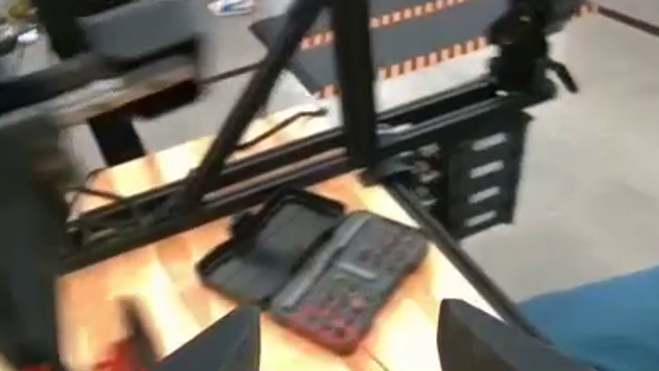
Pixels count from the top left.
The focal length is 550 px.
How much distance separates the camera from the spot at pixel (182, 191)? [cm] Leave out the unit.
60.0
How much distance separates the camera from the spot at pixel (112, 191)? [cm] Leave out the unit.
69.0
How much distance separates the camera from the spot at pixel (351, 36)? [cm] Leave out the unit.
57.7
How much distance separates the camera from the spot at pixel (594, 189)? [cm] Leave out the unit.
177.8
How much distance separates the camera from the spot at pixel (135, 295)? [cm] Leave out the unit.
54.1
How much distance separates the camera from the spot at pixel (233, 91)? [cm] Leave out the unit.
251.7
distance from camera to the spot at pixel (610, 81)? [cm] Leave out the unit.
227.7
